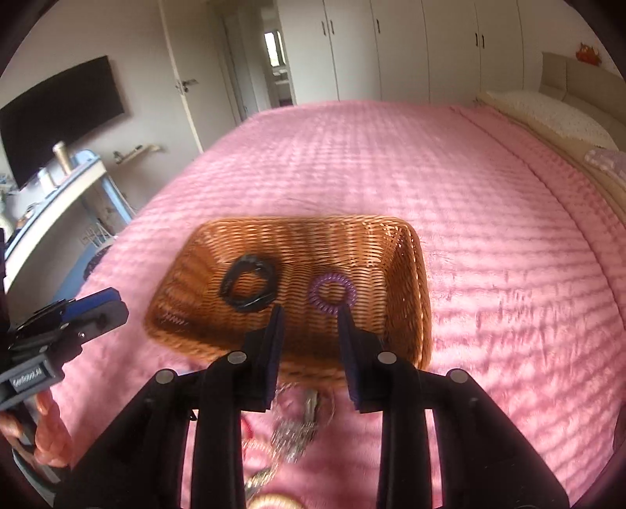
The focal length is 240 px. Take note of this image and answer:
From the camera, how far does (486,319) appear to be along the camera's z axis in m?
0.224

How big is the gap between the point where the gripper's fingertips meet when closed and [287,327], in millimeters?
130

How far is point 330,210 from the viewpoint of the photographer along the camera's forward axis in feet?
1.317

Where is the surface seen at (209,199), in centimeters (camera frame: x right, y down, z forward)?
(-23.4, -12.5, 50.2)

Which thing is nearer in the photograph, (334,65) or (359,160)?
(359,160)

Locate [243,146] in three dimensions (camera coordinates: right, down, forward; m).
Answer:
(-0.236, -0.368, 0.741)

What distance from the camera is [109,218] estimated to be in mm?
1212

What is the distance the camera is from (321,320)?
24.9cm

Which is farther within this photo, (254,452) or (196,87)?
(196,87)

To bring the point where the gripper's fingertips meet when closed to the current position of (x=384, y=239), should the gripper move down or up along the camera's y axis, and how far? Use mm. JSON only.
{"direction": "up", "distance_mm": 55}

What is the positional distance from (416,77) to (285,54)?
3.509 ft

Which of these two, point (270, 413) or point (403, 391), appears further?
point (270, 413)

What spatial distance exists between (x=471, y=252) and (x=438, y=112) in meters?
0.952

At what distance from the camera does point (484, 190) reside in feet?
1.312

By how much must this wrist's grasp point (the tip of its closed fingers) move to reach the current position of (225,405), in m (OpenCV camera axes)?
(-0.027, 0.008, -0.071)

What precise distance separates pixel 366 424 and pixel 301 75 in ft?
7.018

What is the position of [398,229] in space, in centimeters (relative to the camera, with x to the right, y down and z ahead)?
(10.0, -2.9, 26.9)

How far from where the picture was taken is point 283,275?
0.994 feet

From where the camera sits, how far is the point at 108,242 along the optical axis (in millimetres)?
1118

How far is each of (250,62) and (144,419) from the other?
164.04 inches

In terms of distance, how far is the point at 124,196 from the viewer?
134.1 centimetres

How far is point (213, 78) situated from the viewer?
194.8cm

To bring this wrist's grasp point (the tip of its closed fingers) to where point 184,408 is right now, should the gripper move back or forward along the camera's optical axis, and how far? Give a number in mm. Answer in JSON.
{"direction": "back", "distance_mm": 65}

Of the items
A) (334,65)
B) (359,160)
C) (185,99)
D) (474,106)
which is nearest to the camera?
(359,160)

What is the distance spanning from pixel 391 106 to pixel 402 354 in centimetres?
117.8

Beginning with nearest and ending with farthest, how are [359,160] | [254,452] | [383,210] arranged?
[254,452], [383,210], [359,160]

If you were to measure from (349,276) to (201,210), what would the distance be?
0.359m
